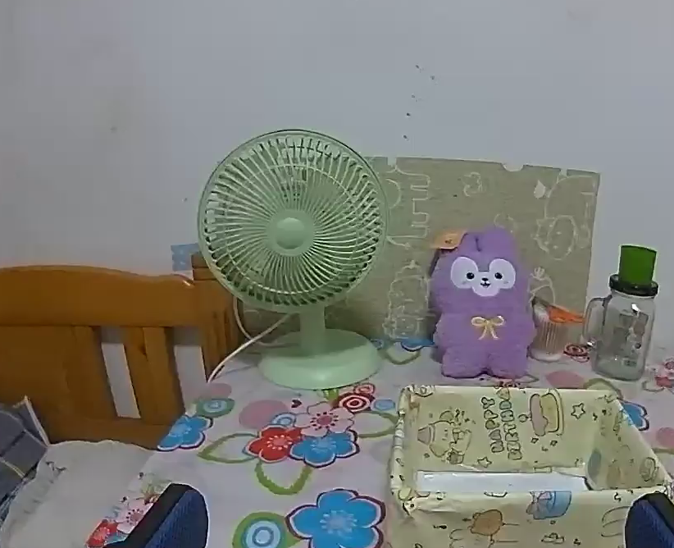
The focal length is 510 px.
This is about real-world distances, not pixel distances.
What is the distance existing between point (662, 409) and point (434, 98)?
1.771ft

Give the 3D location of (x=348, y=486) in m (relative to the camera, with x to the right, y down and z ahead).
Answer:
(0.008, 0.196, 0.441)

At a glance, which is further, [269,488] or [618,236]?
[618,236]

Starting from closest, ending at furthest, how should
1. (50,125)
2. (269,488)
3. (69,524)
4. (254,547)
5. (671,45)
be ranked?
(254,547), (269,488), (69,524), (671,45), (50,125)

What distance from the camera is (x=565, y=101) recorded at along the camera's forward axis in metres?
0.676

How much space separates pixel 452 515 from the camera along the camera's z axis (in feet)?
0.910

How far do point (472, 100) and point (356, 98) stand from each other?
171mm

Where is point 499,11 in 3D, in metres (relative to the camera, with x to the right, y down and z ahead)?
(0.225, -0.404, 0.658)

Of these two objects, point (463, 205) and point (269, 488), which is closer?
point (269, 488)

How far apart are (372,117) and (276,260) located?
29.9cm

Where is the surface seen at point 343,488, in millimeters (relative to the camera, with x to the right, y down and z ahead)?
(2, 197, 439)

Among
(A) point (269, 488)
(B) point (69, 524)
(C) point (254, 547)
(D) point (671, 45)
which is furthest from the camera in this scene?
(D) point (671, 45)

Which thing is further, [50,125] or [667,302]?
[50,125]

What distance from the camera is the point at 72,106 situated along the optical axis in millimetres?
787

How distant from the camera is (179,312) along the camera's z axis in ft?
2.660

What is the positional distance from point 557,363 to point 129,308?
706 millimetres

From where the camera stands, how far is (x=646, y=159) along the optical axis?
67.2cm

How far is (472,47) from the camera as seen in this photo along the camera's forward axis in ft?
2.230

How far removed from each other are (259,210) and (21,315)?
25.54 inches

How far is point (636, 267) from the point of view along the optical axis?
1.936ft

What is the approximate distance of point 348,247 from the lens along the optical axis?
1.875ft

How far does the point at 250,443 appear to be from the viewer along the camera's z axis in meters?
0.520

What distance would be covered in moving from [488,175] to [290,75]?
33.6cm
